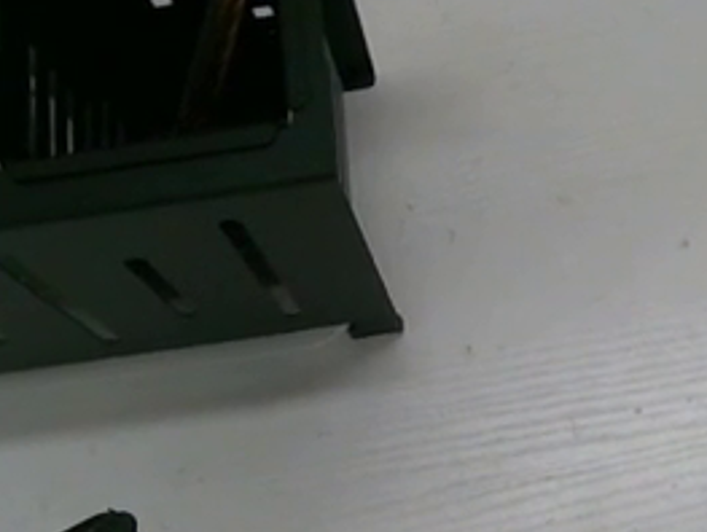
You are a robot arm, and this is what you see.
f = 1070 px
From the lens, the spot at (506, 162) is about 15.8 in away.
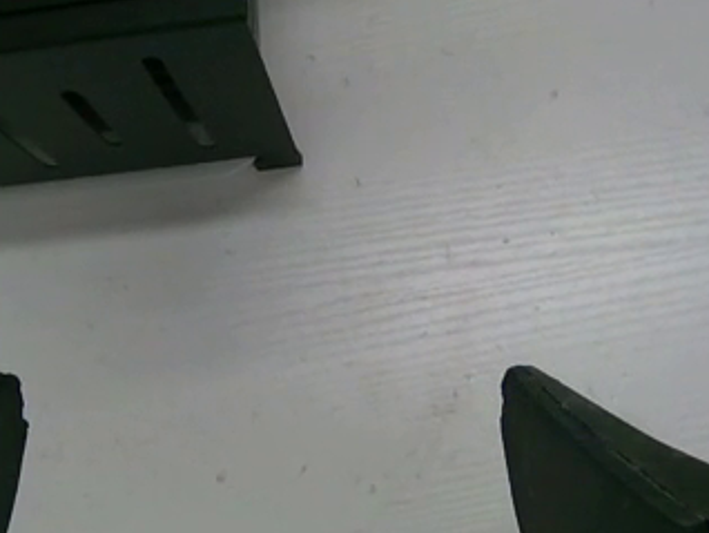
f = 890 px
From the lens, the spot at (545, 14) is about 14.7 in away.
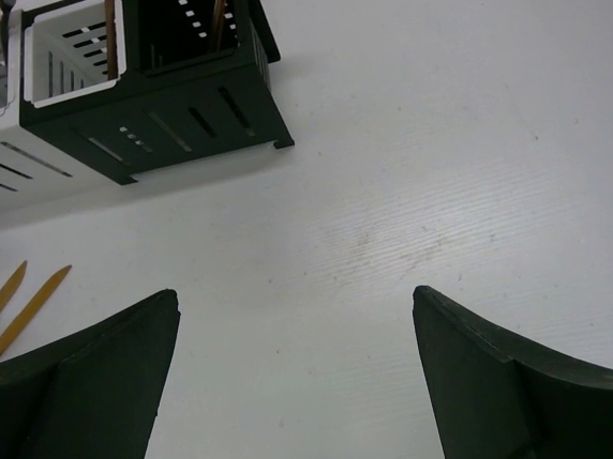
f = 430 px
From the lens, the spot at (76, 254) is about 17.0 in away.
